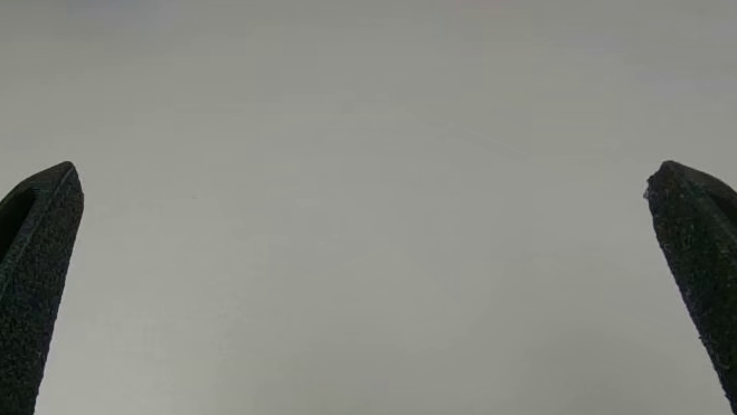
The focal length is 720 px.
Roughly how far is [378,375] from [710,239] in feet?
0.520

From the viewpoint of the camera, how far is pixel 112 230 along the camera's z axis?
0.300m

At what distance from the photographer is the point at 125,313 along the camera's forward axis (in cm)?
26.7

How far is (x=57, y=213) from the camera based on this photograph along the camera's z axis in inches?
4.20

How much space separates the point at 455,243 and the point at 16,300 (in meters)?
0.228

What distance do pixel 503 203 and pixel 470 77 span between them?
10.6 centimetres

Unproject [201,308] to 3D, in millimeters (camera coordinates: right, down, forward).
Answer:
(-64, 38, 270)

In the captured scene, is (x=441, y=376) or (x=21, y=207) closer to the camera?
(x=21, y=207)

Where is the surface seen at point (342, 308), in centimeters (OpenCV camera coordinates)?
(-1.0, 3.8, 27.4)

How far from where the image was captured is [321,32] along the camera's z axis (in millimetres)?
436

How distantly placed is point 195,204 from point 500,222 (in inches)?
5.23

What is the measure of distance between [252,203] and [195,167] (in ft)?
0.127

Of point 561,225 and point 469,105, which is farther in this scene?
point 469,105

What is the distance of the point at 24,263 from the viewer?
93 mm

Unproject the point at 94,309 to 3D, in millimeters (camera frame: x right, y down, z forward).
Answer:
(-105, 39, 268)

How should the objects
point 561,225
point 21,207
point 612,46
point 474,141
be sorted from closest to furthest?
point 21,207
point 561,225
point 474,141
point 612,46

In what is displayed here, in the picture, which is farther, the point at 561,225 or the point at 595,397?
the point at 561,225

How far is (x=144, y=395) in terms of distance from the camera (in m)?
0.240

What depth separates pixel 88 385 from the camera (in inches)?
9.52

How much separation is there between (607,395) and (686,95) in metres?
0.209

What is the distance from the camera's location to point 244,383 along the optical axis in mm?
246

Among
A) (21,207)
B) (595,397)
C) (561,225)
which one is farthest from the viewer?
(561,225)

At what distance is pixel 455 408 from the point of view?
0.243 m
